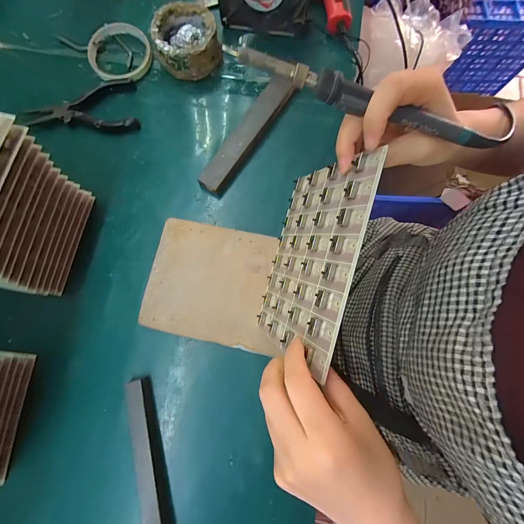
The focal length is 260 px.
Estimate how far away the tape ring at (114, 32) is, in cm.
36.5
